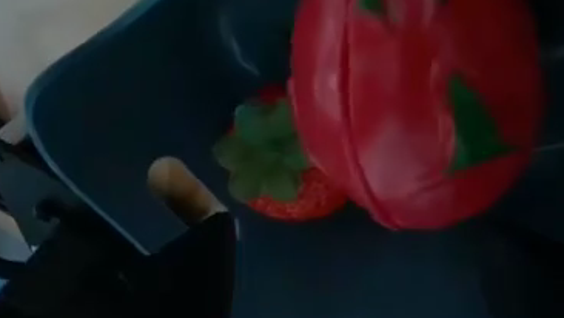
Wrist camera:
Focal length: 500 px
Tell me the distance from the viewpoint to the teal tupperware at x=120, y=71.
=> 123mm.
Tell me the distance from the viewpoint to the small strawberry at x=276, y=172.
=> 120mm.
Tell me the distance from the viewpoint to the big red fruit at x=415, y=71.
=> 76mm.
